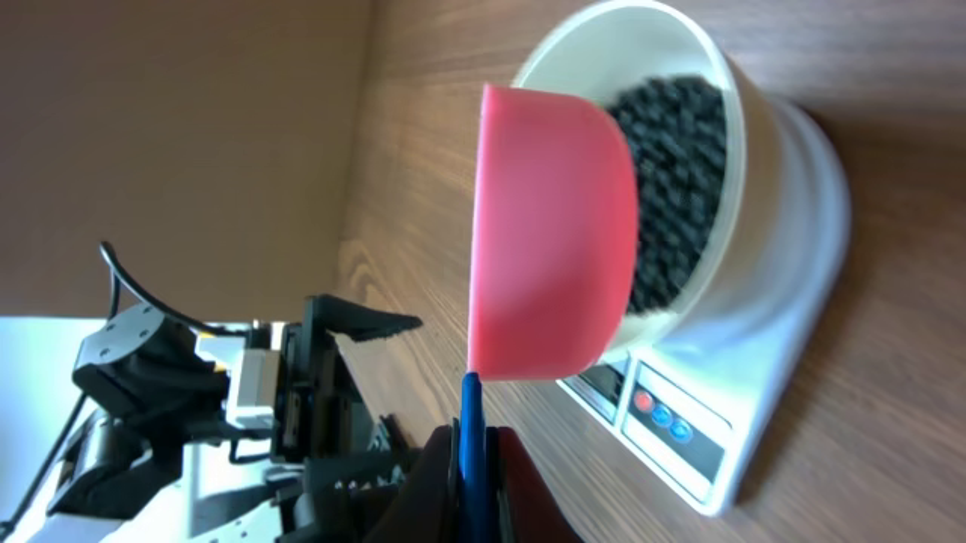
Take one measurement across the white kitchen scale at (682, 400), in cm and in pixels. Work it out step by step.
True size: about 18.9 cm
Edge pixels: (636, 454), (844, 182)
Size in the image = sqrt((844 - 636)^2 + (454 - 182)^2) = 342 px
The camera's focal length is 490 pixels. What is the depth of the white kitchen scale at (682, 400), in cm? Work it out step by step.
Depth = focal length * true size / size in the image = 490 * 18.9 / 342 = 27.1 cm
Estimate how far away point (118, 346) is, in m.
0.322
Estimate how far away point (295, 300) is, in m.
1.004
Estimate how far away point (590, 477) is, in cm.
36.4
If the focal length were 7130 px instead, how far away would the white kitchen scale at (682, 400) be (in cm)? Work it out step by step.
Depth = focal length * true size / size in the image = 7130 * 18.9 / 342 = 394.0 cm
